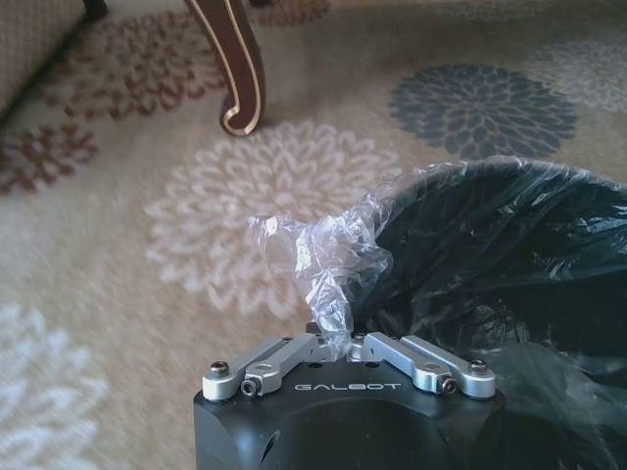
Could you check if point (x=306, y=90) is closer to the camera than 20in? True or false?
false

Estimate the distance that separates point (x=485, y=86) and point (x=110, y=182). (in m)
0.806m

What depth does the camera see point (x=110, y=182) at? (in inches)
27.3in

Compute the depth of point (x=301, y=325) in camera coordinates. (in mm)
506mm

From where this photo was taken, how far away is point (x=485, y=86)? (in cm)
86.1cm

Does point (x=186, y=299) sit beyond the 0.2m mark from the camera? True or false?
true

